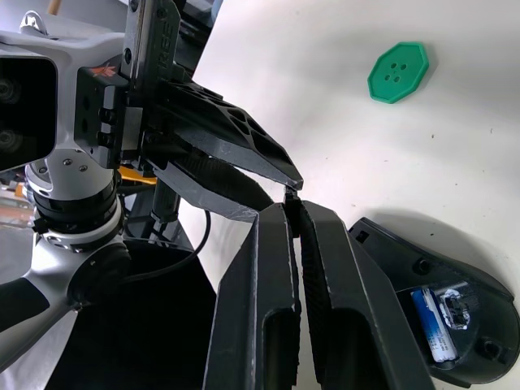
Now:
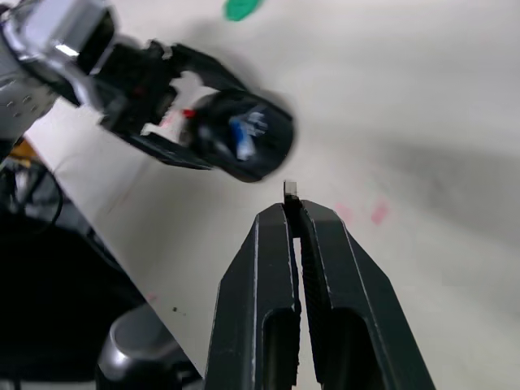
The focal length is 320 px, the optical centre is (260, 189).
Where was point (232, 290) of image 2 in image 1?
on the gripper
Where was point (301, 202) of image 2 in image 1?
on the gripper
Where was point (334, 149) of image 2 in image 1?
out of view
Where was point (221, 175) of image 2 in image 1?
hidden
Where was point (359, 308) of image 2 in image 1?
on the gripper
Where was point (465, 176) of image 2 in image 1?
out of view
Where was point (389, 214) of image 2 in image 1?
out of view
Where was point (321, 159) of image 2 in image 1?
out of view
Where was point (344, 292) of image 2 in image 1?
on the gripper
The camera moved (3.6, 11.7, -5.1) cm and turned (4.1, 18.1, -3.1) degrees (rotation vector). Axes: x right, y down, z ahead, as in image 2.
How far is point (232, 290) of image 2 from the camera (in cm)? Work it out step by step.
In image 1: it moves with the camera, so can't triangulate
Depth by eye: about 6.5 cm
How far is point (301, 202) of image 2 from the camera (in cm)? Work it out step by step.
In image 1: it moves with the camera, so can't triangulate
Depth by eye: about 9.6 cm
